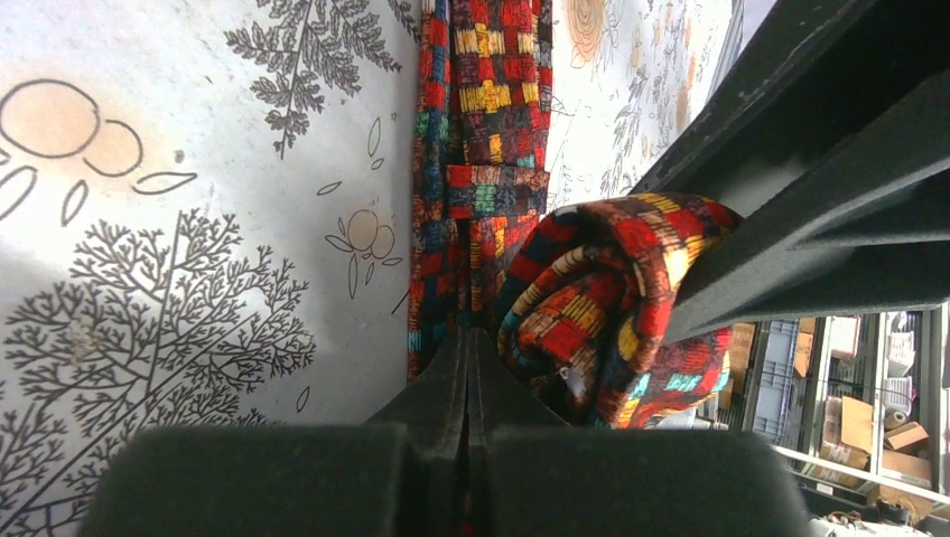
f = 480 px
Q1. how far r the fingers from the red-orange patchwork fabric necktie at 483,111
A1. Estimated at 66 mm.

